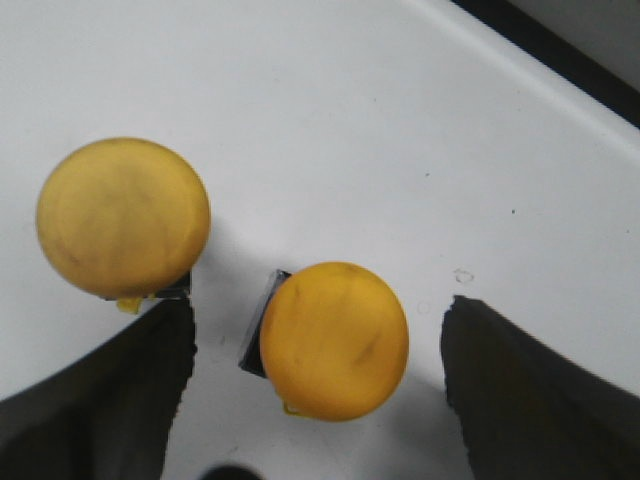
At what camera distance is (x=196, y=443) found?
176 millimetres

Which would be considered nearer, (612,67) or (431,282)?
(431,282)

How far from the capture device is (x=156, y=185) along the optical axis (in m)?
0.117

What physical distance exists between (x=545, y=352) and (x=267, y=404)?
12.2 centimetres

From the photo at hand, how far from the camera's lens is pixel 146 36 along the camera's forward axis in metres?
0.200

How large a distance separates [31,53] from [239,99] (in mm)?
79

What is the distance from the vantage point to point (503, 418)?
90 millimetres

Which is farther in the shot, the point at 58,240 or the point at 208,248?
the point at 208,248

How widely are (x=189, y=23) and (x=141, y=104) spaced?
0.135 feet

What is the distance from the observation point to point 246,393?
18.3 centimetres

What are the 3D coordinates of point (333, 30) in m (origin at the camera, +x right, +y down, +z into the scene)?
(0.006, -0.084, 0.221)

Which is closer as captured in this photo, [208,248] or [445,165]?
[208,248]

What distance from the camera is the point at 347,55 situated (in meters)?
0.221

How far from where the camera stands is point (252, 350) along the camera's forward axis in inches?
6.11

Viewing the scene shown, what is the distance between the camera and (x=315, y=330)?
0.393 ft

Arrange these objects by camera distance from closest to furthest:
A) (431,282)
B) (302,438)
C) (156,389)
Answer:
(156,389) → (302,438) → (431,282)

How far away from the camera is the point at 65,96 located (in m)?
0.188

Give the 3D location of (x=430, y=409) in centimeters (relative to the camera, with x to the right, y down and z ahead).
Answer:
(4.4, 7.7, 20.0)

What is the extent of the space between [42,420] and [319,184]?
5.99 inches

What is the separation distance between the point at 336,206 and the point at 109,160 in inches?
4.20

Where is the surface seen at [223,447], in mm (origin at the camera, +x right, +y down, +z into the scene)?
(-35, 83, 178)

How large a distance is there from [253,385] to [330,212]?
7.4 centimetres

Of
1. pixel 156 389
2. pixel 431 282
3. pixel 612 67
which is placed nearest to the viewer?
pixel 156 389
